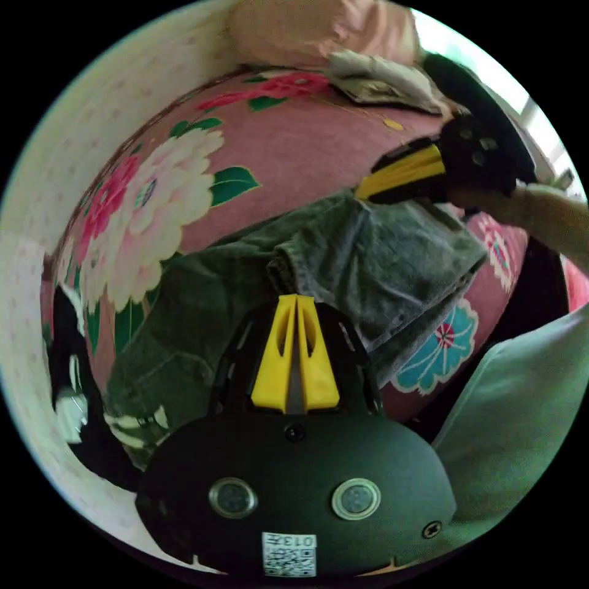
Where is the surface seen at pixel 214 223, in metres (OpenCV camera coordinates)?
(-0.192, -0.181, 0.354)

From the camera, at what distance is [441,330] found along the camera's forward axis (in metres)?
0.298

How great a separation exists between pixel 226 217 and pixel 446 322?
557 millimetres

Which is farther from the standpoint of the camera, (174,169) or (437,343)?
(174,169)

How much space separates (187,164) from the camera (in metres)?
0.417

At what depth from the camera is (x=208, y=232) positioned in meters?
0.351

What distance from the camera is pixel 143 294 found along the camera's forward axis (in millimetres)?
345

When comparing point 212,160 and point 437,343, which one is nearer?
point 437,343

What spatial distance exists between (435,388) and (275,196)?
0.560 m

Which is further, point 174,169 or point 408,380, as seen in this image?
point 174,169

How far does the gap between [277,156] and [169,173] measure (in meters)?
0.427

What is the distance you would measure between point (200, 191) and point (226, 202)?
11.8cm

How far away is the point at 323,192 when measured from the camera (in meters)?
0.341

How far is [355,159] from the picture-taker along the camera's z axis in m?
0.352

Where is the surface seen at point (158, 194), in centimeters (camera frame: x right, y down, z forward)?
(-47.2, -36.1, 40.7)

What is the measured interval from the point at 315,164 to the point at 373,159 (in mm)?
167

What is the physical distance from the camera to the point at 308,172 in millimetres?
354

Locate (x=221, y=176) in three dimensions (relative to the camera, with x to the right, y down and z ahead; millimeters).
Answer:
(-209, -345, 381)

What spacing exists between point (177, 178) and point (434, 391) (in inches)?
37.08

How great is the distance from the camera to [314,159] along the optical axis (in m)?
0.362

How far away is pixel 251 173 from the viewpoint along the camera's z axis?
0.371 metres
